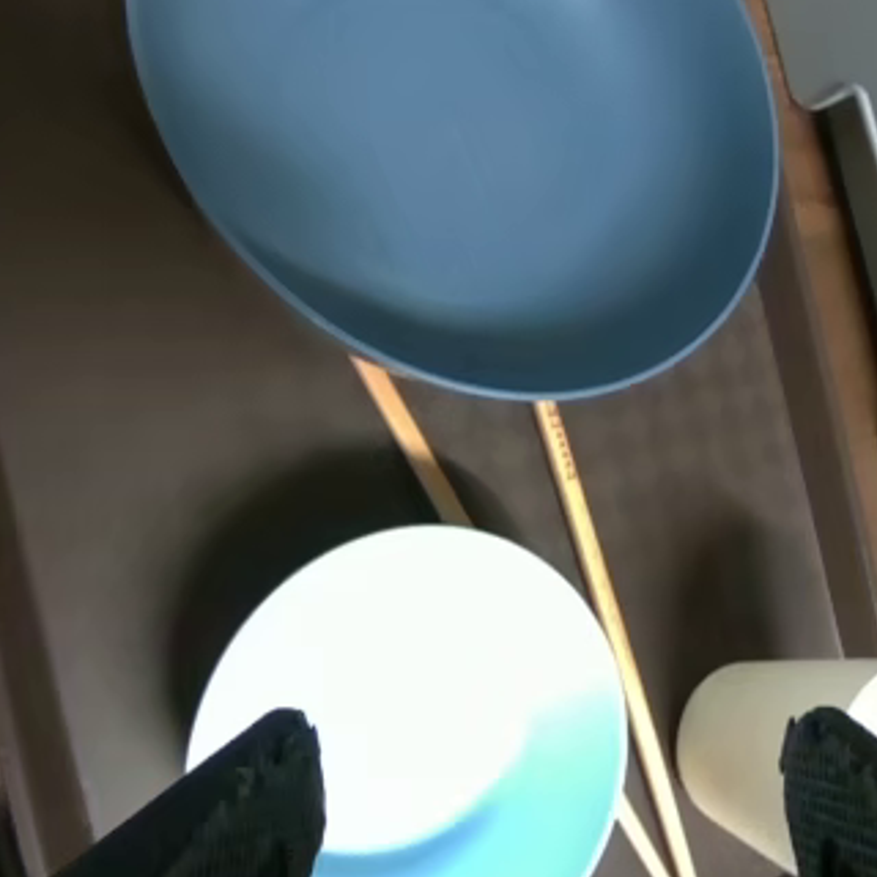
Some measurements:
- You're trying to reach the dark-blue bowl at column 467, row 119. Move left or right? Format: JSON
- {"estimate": "left"}
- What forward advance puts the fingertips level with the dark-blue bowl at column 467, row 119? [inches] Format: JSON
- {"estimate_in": 9.8}
